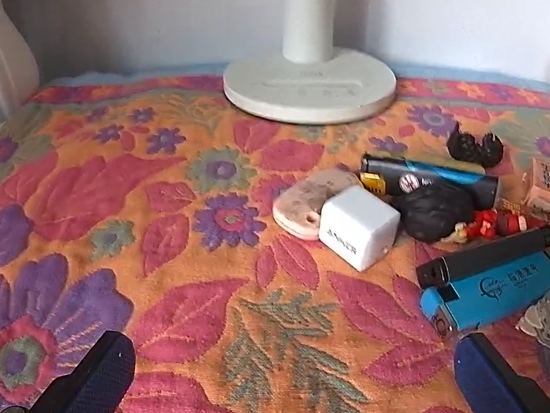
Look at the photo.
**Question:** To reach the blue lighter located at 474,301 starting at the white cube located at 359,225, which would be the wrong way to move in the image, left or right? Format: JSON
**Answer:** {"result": "left"}

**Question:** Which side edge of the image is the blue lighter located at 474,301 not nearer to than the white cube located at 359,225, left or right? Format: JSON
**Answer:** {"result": "left"}

